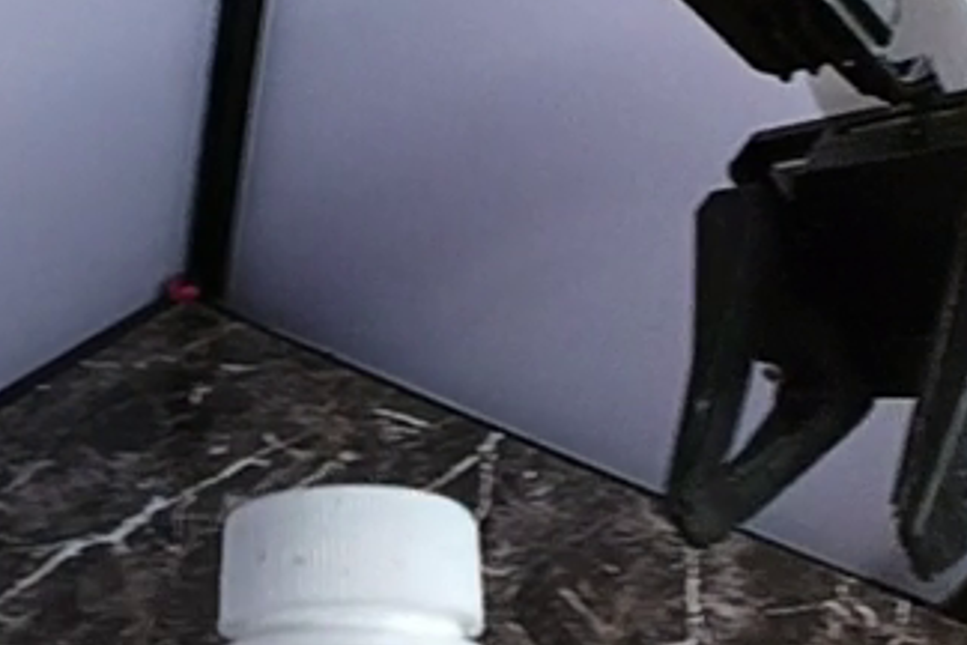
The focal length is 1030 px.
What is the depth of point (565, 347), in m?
0.82
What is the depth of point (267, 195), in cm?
90.9
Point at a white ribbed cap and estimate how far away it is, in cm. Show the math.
Location: (338, 544)
Endpoints: (221, 562), (478, 559)
Apparent size = sqrt((478 - 221)^2 + (562 - 559)^2) = 257 px
True size ≈ 2.4 cm
Distance = focal length * true size / apparent size = 1030 * 2.4 / 257 = 9.6 cm
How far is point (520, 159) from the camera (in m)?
0.78
